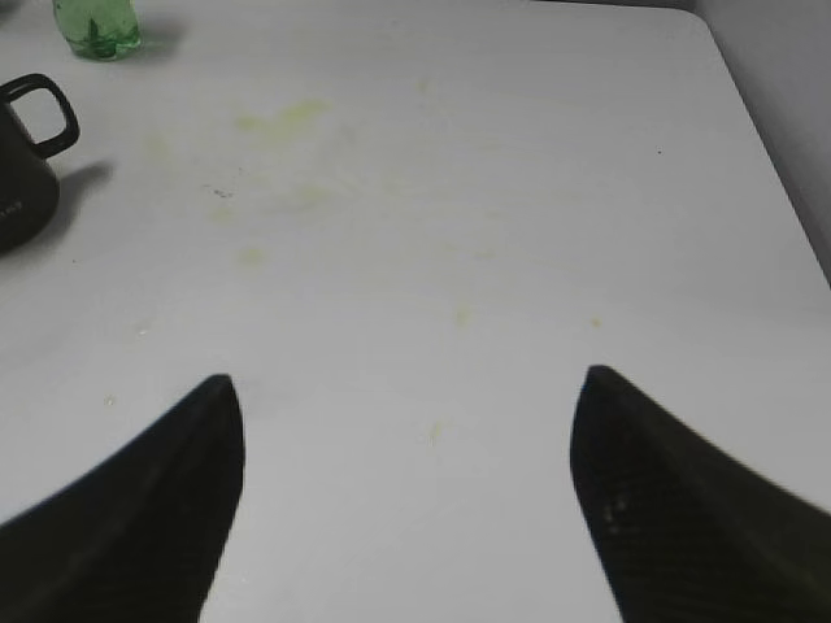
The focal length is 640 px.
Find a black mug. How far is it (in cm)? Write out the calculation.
Location: (26, 156)
Edge pixels: (40, 74), (40, 231)
Span in the image = 231 - 74 = 157 px
True span ≈ 9.6 cm
Distance = focal length · true span / span in the image = 640 · 9.6 / 157 = 39.1 cm
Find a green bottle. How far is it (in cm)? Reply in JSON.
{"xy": [98, 26], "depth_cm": 51.5}
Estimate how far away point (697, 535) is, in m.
0.078
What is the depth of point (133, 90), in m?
0.509
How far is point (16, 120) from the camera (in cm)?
38.2
